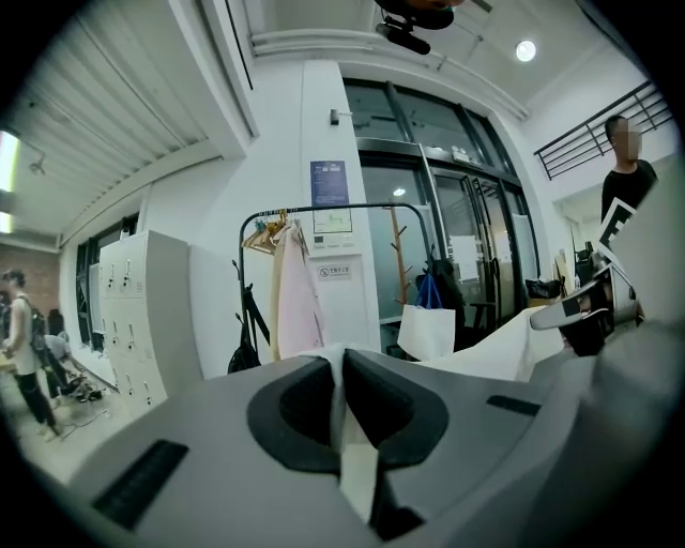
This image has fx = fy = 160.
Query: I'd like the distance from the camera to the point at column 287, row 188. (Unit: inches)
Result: 47.9 in
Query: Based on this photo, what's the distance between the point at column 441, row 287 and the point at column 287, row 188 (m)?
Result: 1.319 m
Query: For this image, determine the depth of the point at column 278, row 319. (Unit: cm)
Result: 53.1 cm
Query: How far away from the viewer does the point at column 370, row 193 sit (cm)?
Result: 172.4 cm
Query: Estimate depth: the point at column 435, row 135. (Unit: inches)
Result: 79.3 in
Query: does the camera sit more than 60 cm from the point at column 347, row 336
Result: yes
